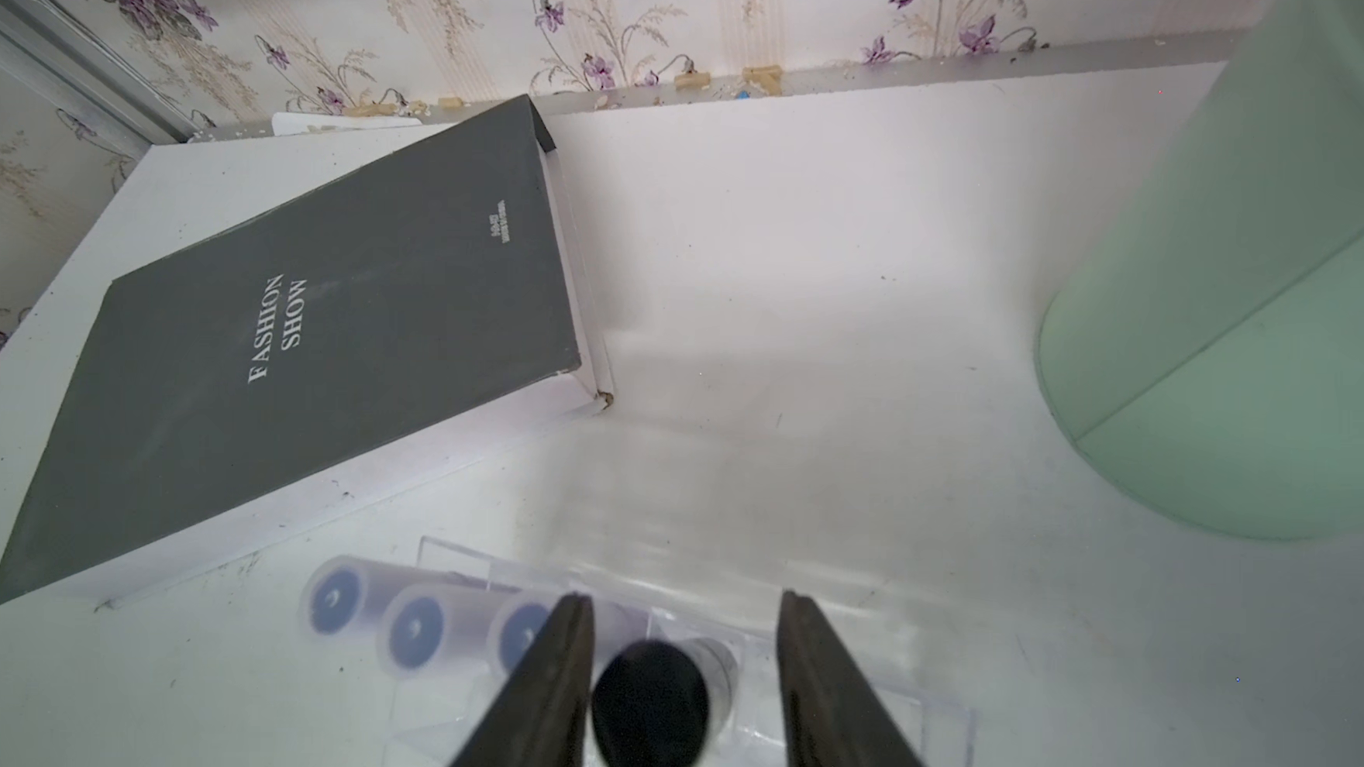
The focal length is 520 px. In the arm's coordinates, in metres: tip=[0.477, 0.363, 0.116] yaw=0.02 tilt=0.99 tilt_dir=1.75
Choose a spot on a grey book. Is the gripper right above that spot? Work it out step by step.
Grey book: pixel (316, 359)
Going straight down, the gripper lands at: (748, 632)
Error right in the image ≈ -0.184 m
Error up in the image ≈ 0.100 m
Image right, in the arm's axes = (cos(yaw), sin(yaw)) = (cos(0.02), sin(0.02)) = (1.000, 0.020)
Image up, in the arm's axes = (-sin(yaw), cos(yaw)) = (-0.020, 1.000)
Move = error right × image right + error up × image up = -0.184 × (1.000, 0.020) + 0.100 × (-0.020, 1.000) = (-0.186, 0.096) m
New position = tip + move = (0.477, 0.363) + (-0.186, 0.096) = (0.291, 0.459) m
Length of the move = √((-0.186)² + 0.096²) = 0.209 m
Lined up (within 0.02 m)? 0.209 ≥ 0.02, so no
